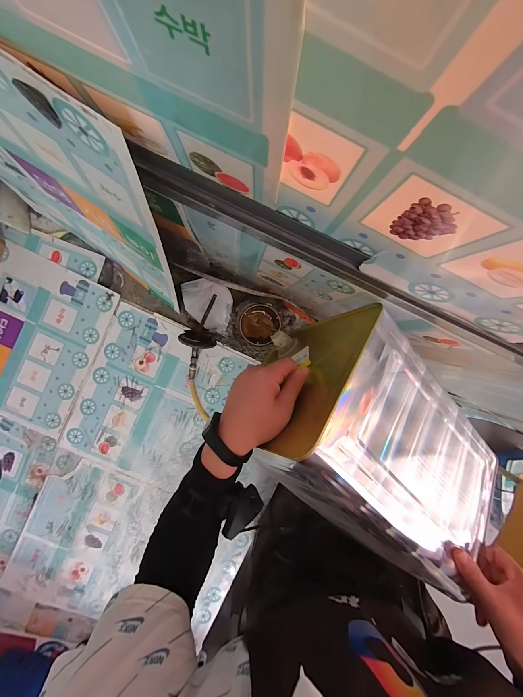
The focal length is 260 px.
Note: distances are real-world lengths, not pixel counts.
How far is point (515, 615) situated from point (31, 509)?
936 millimetres

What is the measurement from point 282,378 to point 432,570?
0.306 metres

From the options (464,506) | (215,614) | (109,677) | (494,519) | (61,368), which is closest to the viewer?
(109,677)

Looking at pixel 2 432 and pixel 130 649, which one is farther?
pixel 2 432

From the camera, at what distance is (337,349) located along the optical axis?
1.169ft

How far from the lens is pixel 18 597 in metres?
0.663

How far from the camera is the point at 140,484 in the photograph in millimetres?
663

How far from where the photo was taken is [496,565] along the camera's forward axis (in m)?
0.361

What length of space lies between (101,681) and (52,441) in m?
0.575

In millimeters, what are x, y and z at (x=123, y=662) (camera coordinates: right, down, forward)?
(-121, 276, 230)

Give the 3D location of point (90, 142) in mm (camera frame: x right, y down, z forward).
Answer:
(-137, -164, 209)

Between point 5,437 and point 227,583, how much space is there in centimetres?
67.1

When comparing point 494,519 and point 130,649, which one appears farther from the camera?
point 494,519

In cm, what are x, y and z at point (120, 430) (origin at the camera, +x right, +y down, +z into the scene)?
(-34.7, 20.3, 64.3)

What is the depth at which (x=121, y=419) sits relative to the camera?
0.641m

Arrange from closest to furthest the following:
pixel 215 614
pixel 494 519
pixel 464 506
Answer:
1. pixel 464 506
2. pixel 215 614
3. pixel 494 519

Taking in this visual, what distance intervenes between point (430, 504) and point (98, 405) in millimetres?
685

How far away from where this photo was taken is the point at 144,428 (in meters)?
0.647

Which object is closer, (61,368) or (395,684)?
(395,684)

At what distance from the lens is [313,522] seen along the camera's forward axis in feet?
1.622

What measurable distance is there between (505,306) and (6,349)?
2.971ft

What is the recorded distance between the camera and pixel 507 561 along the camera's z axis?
35.1cm

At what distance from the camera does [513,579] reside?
333 mm
